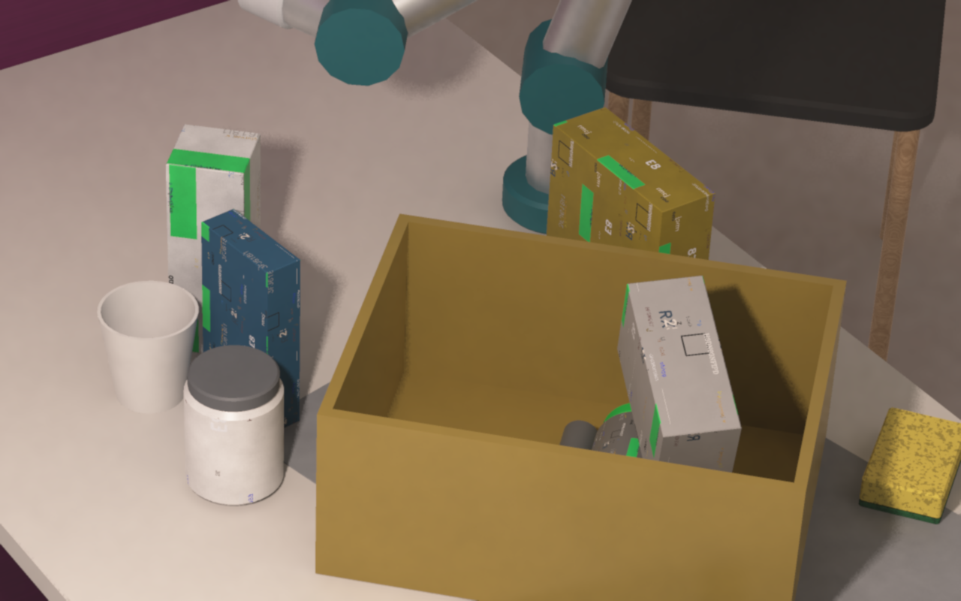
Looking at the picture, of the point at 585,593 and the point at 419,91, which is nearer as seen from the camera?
the point at 585,593

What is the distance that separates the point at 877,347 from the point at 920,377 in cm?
12.1

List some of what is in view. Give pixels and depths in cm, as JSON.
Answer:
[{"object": "box", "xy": [252, 297], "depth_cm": 270.0}]

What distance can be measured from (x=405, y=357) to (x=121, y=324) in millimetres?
260

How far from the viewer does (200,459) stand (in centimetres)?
266.6

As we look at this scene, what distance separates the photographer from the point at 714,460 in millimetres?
2558

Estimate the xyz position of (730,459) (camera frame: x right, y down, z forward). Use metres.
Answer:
(0.207, 0.131, 2.562)

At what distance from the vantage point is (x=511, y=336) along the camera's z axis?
2801 mm

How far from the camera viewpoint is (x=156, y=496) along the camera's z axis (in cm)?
269.7

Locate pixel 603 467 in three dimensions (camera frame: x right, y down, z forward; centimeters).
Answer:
(9.9, 13.4, 249.2)

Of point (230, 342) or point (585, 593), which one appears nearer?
point (585, 593)

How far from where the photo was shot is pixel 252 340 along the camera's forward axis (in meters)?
2.728

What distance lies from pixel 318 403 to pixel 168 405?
13.6 centimetres

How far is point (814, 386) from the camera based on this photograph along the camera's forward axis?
2.579m

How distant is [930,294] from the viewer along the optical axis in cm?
446.4

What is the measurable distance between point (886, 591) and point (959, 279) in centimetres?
191.9

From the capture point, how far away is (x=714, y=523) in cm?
250.2

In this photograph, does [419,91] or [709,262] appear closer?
[709,262]
